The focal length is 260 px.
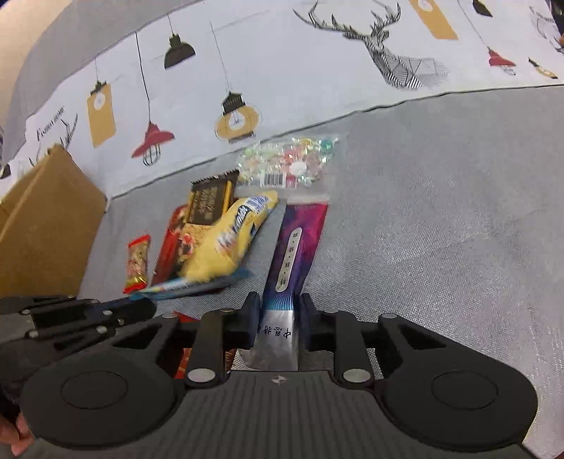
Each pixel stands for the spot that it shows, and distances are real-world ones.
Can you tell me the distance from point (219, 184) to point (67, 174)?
25.0 centimetres

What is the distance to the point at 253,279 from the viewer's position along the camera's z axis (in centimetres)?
19.6

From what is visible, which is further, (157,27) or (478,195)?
(157,27)

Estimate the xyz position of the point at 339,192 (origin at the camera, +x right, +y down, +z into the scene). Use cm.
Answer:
(5.0, -3.9, 22.3)

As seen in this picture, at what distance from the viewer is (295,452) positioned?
0.115 feet

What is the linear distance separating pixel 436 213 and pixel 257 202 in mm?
149

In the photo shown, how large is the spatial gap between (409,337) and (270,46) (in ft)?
1.321

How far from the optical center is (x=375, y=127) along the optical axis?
0.862ft

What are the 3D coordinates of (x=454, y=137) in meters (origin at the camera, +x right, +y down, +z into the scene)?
(0.184, -0.106, 0.222)

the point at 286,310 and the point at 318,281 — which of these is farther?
the point at 318,281

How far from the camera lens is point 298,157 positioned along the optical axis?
0.264 meters

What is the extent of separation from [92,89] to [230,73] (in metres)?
0.285

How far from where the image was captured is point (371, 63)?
11.77 inches

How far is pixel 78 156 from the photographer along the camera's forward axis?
14.23 inches

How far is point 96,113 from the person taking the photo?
348 mm

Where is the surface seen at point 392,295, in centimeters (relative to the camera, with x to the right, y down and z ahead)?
(7.2, 3.8, 15.9)

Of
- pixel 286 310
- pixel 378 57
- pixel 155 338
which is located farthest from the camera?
pixel 378 57

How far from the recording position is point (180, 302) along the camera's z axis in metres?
0.203

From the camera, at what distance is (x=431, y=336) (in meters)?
0.071

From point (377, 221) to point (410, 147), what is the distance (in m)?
0.101

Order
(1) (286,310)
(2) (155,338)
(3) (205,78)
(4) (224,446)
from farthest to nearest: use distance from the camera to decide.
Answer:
(3) (205,78)
(1) (286,310)
(2) (155,338)
(4) (224,446)

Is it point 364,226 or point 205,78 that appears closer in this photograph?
point 364,226
